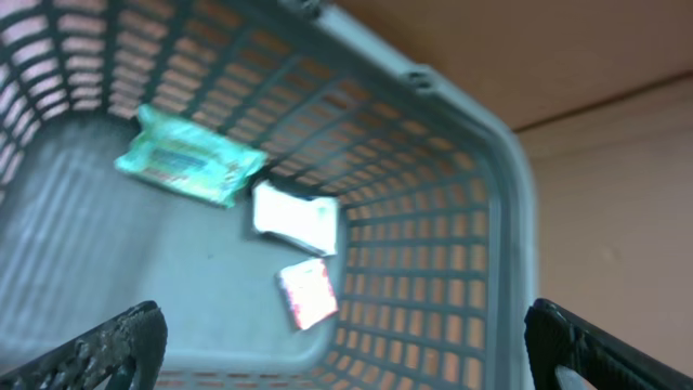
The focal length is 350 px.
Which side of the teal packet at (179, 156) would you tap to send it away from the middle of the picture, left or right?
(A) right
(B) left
A
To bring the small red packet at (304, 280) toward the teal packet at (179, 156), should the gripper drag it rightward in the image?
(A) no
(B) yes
A
